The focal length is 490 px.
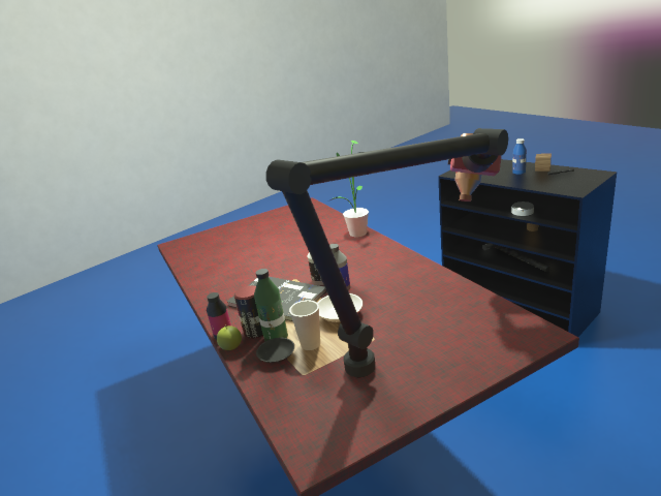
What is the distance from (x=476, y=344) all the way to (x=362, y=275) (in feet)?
1.495

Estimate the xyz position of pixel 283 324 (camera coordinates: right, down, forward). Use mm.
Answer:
(-116, 191, 1207)

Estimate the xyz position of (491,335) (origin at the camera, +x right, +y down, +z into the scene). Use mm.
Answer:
(372, 202, 1129)

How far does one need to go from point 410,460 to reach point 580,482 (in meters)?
0.515

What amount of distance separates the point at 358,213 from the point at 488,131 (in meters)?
0.762

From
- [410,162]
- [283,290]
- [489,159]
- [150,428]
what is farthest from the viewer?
[150,428]

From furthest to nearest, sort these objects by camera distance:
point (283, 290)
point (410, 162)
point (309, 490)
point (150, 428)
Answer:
point (150, 428)
point (283, 290)
point (410, 162)
point (309, 490)

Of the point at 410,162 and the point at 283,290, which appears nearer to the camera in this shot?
the point at 410,162

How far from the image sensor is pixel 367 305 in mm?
1316

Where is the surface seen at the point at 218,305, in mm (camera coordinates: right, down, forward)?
(-283, 145, 1229)

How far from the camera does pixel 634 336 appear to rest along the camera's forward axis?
6.686 ft

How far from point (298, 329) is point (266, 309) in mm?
93

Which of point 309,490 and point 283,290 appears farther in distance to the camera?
point 283,290

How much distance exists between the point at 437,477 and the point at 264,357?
0.794 m

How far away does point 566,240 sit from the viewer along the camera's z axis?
6.664 ft

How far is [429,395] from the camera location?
0.983 m

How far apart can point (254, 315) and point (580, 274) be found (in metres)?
1.373

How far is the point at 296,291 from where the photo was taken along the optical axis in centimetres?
140.3

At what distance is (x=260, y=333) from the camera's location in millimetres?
1242

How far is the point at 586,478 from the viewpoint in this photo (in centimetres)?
148.5

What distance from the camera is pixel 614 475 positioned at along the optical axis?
4.861 feet

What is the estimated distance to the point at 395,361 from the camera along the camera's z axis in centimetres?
109.2

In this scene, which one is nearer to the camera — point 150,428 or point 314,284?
point 314,284
